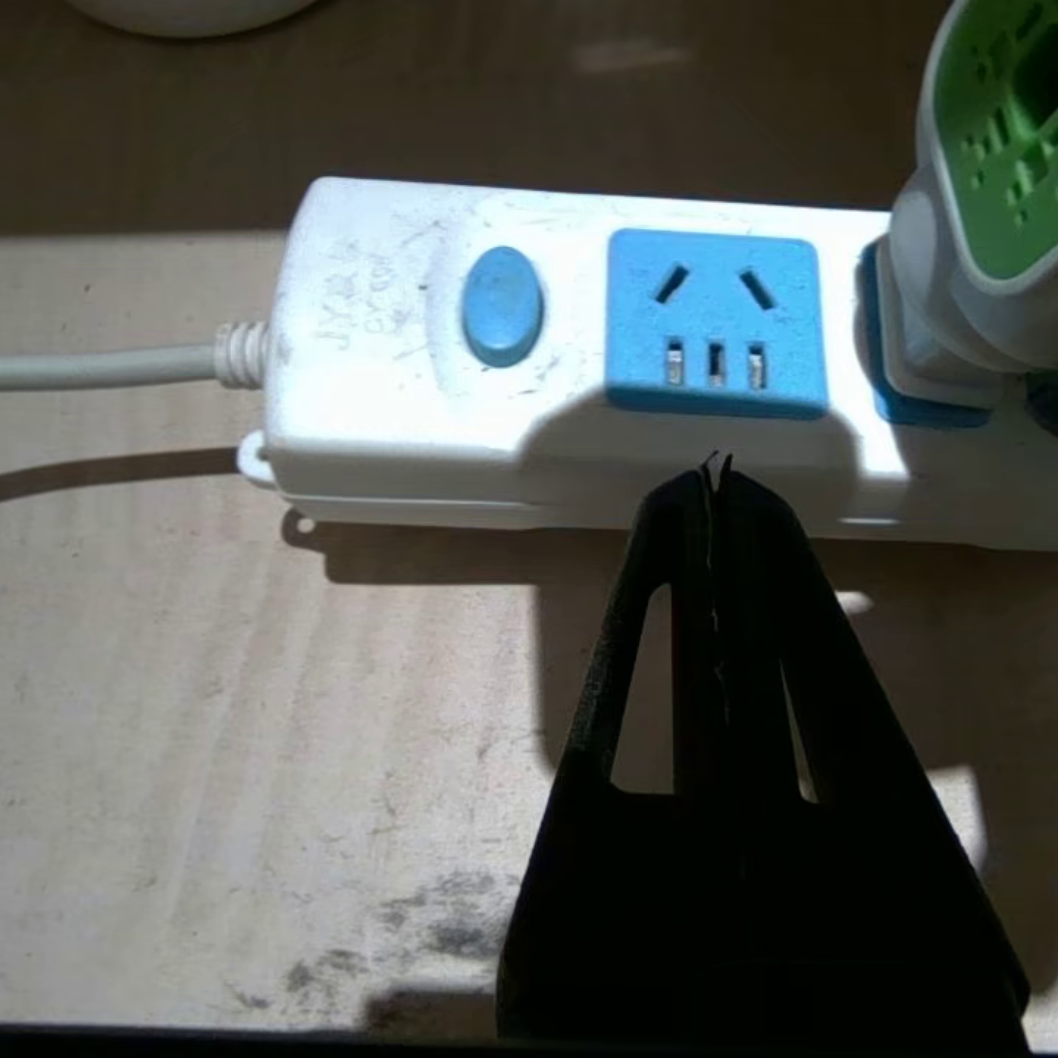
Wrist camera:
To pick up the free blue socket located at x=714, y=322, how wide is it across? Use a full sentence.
For the free blue socket located at x=714, y=322, the width is 30 mm.
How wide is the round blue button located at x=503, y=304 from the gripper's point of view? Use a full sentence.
The round blue button located at x=503, y=304 measures 11 mm across.
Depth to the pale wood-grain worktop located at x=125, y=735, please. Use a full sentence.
From the lens, the pale wood-grain worktop located at x=125, y=735 is about 167 mm away.
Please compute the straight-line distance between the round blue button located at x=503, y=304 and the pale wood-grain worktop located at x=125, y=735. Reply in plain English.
Straight-line distance, the round blue button located at x=503, y=304 to the pale wood-grain worktop located at x=125, y=735: 103 mm.
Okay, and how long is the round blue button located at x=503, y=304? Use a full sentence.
In the real world, the longest dimension of the round blue button located at x=503, y=304 is about 18 mm.
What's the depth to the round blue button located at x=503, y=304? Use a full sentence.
The round blue button located at x=503, y=304 sits 134 mm from the camera.
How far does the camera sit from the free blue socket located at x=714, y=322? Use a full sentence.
The depth of the free blue socket located at x=714, y=322 is 133 mm.
